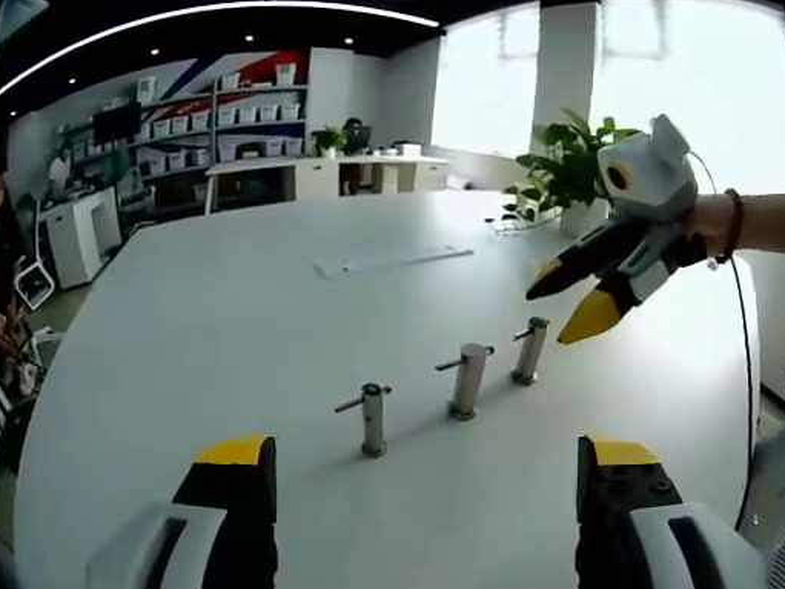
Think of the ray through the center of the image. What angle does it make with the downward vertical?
About 63°.
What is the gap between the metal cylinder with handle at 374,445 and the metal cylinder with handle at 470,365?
About 4.3 cm.
